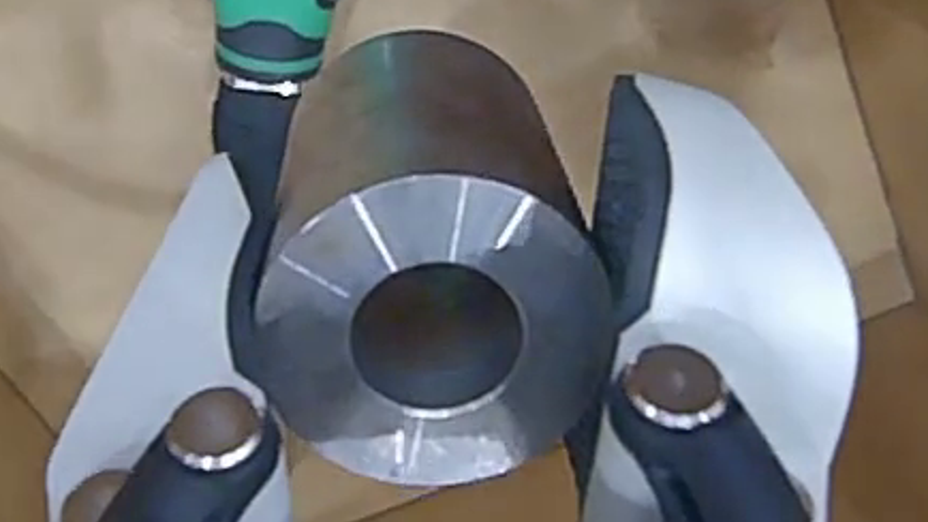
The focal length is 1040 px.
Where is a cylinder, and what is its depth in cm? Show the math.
Location: (422, 321)
Edges: (268, 259), (597, 259)
Apparent span = 597 − 268 = 329 px
True span ≈ 3.1 cm
Distance = focal length × true span ÷ apparent span = 1040 × 3.1 ÷ 329 = 9.8 cm
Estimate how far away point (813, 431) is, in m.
0.086
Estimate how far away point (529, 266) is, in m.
0.098
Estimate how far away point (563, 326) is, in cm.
9.9
